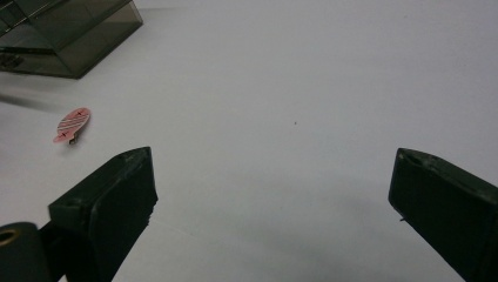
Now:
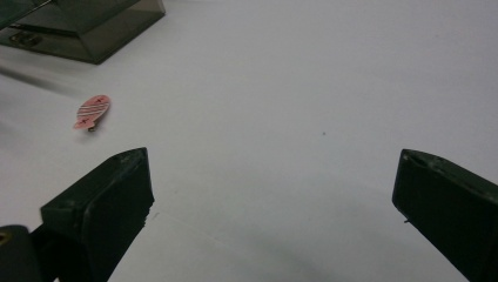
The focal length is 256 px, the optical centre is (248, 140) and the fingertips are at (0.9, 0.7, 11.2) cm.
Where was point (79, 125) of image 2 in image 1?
[59, 138]
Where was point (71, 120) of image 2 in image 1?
[51, 134]
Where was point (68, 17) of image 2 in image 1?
[44, 35]
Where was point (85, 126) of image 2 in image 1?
[65, 139]
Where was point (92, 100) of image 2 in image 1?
[72, 113]
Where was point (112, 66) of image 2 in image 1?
[92, 79]
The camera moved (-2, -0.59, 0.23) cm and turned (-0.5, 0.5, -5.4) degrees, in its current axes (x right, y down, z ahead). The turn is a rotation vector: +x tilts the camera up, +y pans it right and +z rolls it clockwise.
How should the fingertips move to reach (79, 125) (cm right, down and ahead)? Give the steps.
Match in image 1: (59, 138)
Lens distortion: small
Without the rotation = (59, 138) rotated by (0.5, -0.5, 5.4) degrees = (57, 118)
Parallax in x = 57 - 79 = -22 px
Pixels from centre = 57 - 248 = -191 px
Depth = (focal length · move right - pixels from centre · move ahead) / parallax = (256 · (-2) - (-191) · 0.23) / (-22) = (-512 - (-43.93)) / (-22) = -468.07 / (-22) = 21.3 cm
Right of the camera = (x - centre x) · depth / focal length = (79 - 248) · 21.3 / 256 = -14.1 cm
Down from the camera = (y - centre y) · depth / focal length = (125 - 140) · 21.3 / 256 = -1.2 cm
Offset = (right, down, depth) - fingertips = (-14.1, -1.2, 21.3) - (0.9, 0.7, 11.2) = (-15.0, -1.9, 10.1) cm
Between the fingers? no
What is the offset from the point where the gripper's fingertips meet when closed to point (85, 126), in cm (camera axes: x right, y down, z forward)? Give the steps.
Match in image 1: (65, 139)
Lens distortion: small
Without the rotation = (65, 139) rotated by (0.5, -0.5, 5.4) degrees = (63, 119)
Parallax in x = 63 - 85 = -22 px
Pixels from centre = 63 - 248 = -185 px
Depth = (focal length · move right - pixels from centre · move ahead) / parallax = (256 · (-2) - (-185) · 0.23) / (-22) = (-512 - (-42.55)) / (-22) = -469.45 / (-22) = 21.3 cm
Right of the camera = (x - centre x) · depth / focal length = (85 - 248) · 21.3 / 256 = -13.6 cm
Down from the camera = (y - centre y) · depth / focal length = (126 - 140) · 21.3 / 256 = -1.2 cm
Offset = (right, down, depth) - fingertips = (-13.6, -1.2, 21.3) - (0.9, 0.7, 11.2) = (-14.5, -1.9, 10.1) cm
Between the fingers? no
